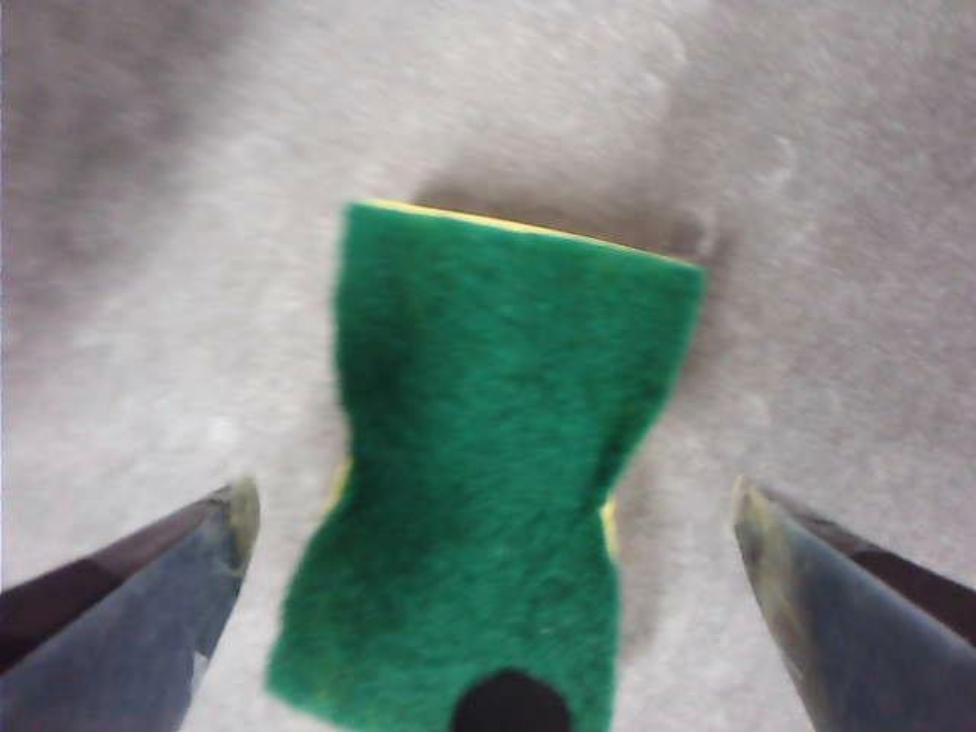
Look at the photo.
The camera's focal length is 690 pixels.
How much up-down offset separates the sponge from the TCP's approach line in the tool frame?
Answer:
Up 2.9 cm
